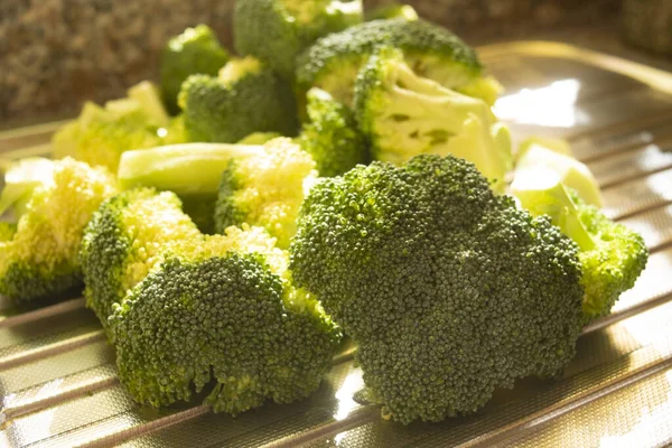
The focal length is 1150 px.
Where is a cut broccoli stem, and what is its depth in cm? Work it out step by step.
Location: (182, 166)
Opposite edges: (118, 174), (262, 152)
Span in pixels = sqrt((262 - 118)^2 + (174 - 152)^2) = 146 px
True span: about 4.5 cm
Depth = focal length * true span / span in pixels = 1150 * 4.5 / 146 = 35.4 cm
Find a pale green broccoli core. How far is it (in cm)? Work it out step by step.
Location: (438, 124)
Opposite edges: (382, 102), (509, 152)
Span in pixels = sqrt((509 - 382)^2 + (152 - 102)^2) = 136 px
True span: about 4.2 cm
Depth = focal length * true span / span in pixels = 1150 * 4.2 / 136 = 35.5 cm
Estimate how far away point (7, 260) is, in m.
0.35
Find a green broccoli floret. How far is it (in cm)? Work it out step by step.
Location: (438, 283)
Opposite edges: (306, 201), (566, 364)
Span in pixels = sqrt((566 - 306)^2 + (364 - 201)^2) = 307 px
True span: about 8.0 cm
Depth = focal length * true span / span in pixels = 1150 * 8.0 / 307 = 30.0 cm
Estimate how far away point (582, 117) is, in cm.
44.7
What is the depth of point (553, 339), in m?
0.30
